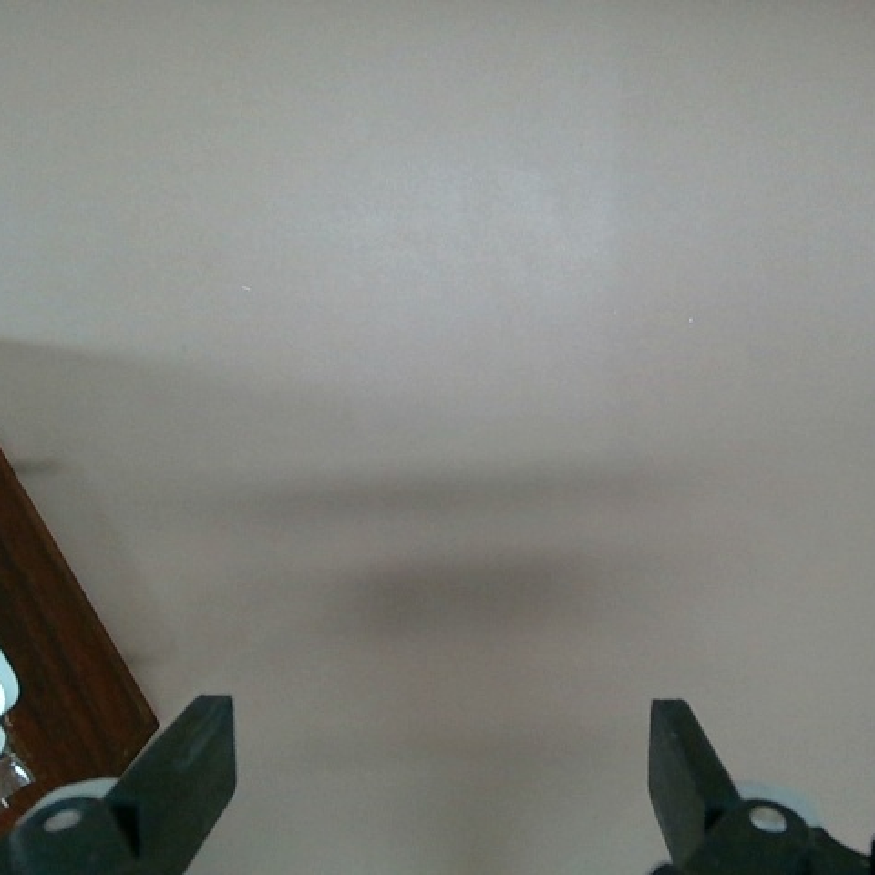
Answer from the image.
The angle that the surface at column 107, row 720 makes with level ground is 89°.
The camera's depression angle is 79°.
